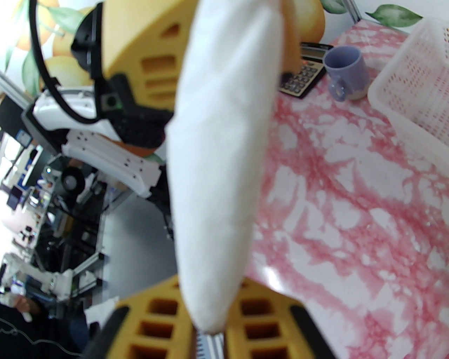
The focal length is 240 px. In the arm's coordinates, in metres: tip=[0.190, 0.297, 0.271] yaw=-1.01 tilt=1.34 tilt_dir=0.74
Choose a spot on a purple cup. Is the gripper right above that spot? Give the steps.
Purple cup: pixel (346, 74)
Spot straight below the gripper: (334, 314)
Gap right in the picture ~ 0.188 m
Gap up in the picture ~ 0.342 m
Picture right, in the arm's axes = (cos(yaw), sin(yaw)) = (cos(-1.01), sin(-1.01)) = (0.532, -0.847)
Picture up, in the arm's axes = (-sin(yaw), cos(yaw)) = (0.847, 0.532)
Move = gap right * picture right + gap up * picture up = 0.188 * (0.532, -0.847) + 0.342 * (0.847, 0.532) = (0.390, 0.023) m
New position = tip + move = (0.190, 0.297) + (0.390, 0.023) = (0.580, 0.320) m
Distance to move = sqrt(0.390**2 + 0.023**2) = 0.391 m
Lined up (within 0.02 m)? 0.391 >= 0.02, so no
